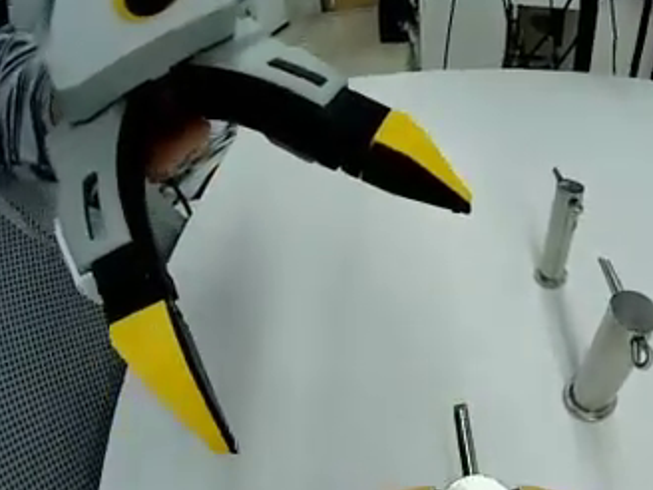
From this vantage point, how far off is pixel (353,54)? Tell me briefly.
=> I'd estimate 3.226 m.
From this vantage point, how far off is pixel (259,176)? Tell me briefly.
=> I'd estimate 0.362 m.
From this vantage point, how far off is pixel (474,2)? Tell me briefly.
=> I'd estimate 1.587 m.
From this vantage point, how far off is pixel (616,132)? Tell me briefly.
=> I'd estimate 0.325 m.
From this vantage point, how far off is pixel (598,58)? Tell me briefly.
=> I'd estimate 1.551 m.
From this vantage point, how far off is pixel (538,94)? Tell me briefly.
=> I'd estimate 0.405 m.
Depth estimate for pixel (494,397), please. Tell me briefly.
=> About 0.167 m from the camera.
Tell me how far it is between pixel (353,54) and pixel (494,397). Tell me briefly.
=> Estimated: 3.465 m.
